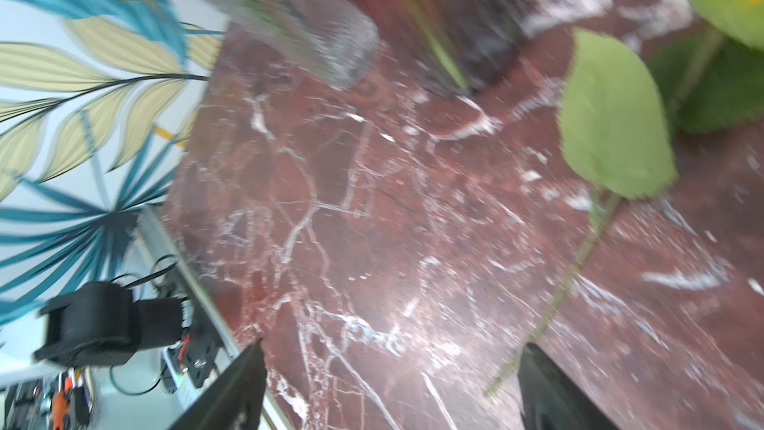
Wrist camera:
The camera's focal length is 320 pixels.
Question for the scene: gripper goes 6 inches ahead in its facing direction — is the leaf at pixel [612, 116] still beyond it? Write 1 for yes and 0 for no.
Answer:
0
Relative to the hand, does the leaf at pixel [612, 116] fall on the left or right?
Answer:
right
